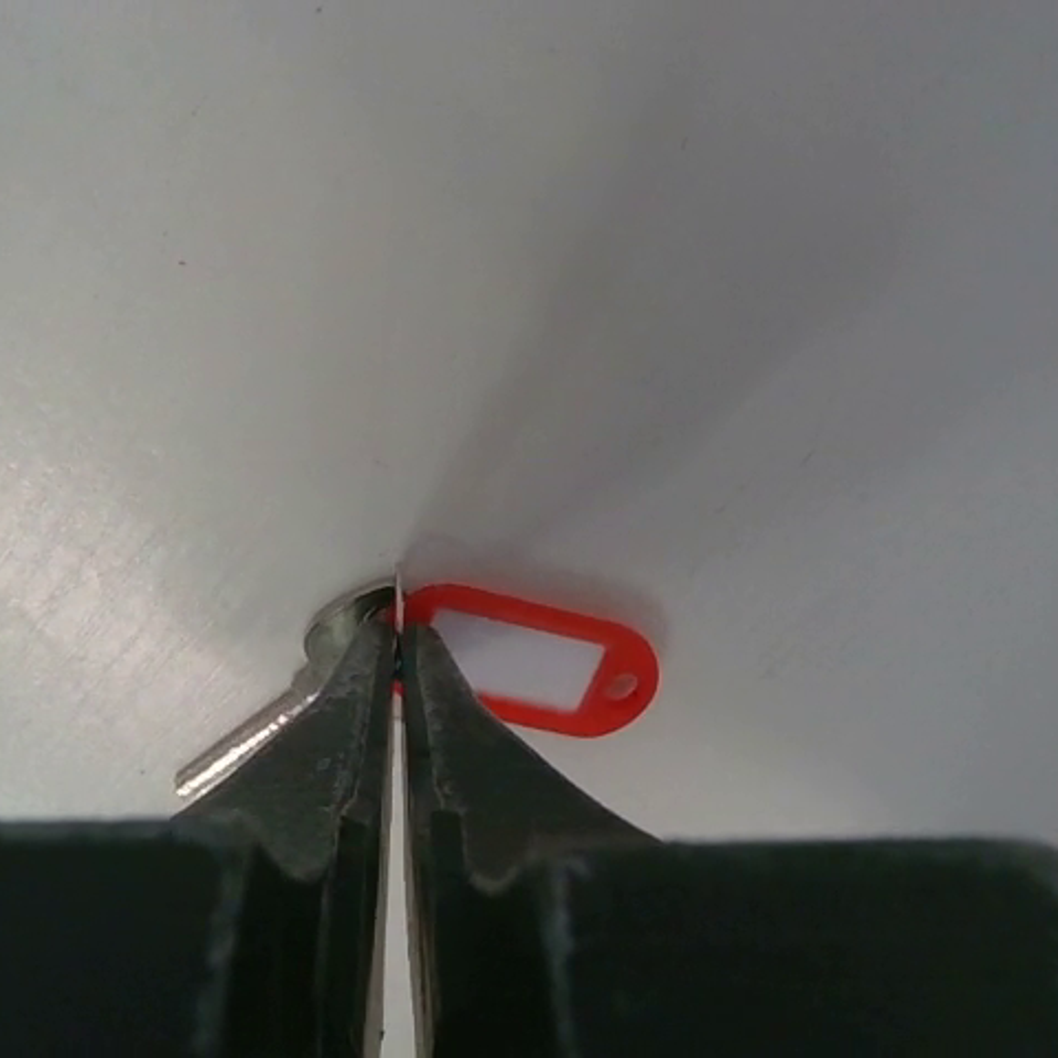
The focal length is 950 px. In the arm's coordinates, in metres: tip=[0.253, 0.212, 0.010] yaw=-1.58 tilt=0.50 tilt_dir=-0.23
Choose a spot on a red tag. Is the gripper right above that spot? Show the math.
Red tag: at (622, 684)
Spot straight below the gripper: (391, 621)
Offset right in the picture ≈ 0.040 m
Offset up in the picture ≈ -0.015 m
Picture right, in the arm's axes = (cos(yaw), sin(yaw)) = (cos(-1.58), sin(-1.58)) = (-0.009, -1.000)
Picture up, in the arm's axes = (-sin(yaw), cos(yaw)) = (1.000, -0.009)
Move = offset right × picture right + offset up × picture up = 0.040 × (-0.009, -1.000) + (-0.015) × (1.000, -0.009) = (-0.015, -0.040) m
Goal = tip + move = (0.253, 0.212) + (-0.015, -0.040) = (0.238, 0.172) m
Length of the move = √((-0.015)² + (-0.040)²) = 0.043 m
Lined up (within 0.02 m)? 0.043 ≥ 0.02, so no
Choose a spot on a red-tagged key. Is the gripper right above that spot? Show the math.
Red-tagged key: at (538, 651)
Spot straight below the gripper: (391, 621)
Offset right in the picture ≈ 0.025 m
Offset up in the picture ≈ -0.007 m
Picture right, in the arm's axes = (cos(yaw), sin(yaw)) = (cos(-1.58), sin(-1.58)) = (-0.009, -1.000)
Picture up, in the arm's axes = (-sin(yaw), cos(yaw)) = (1.000, -0.009)
Move = offset right × picture right + offset up × picture up = 0.025 × (-0.009, -1.000) + (-0.007) × (1.000, -0.009) = (-0.007, -0.025) m
Goal = tip + move = (0.253, 0.212) + (-0.007, -0.025) = (0.246, 0.187) m
Length of the move = √((-0.007)² + (-0.025)²) = 0.026 m
Lined up (within 0.02 m)? 0.026 ≥ 0.02, so no
